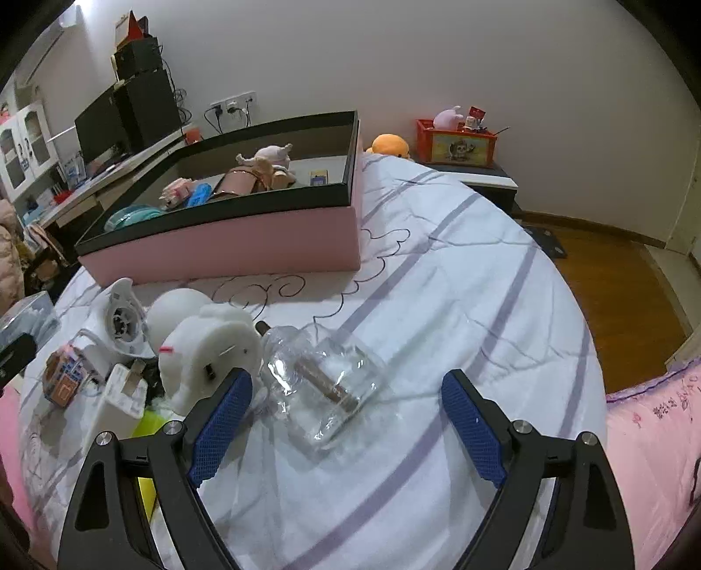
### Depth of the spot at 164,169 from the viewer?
0.293 m.

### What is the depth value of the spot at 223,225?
0.148 m.

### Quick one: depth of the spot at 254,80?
0.891 m.

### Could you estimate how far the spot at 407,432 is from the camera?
0.102 m.

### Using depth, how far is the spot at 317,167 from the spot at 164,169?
0.231 m.

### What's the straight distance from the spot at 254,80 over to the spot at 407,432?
1.401 m.

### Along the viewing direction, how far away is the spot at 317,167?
0.287 m.

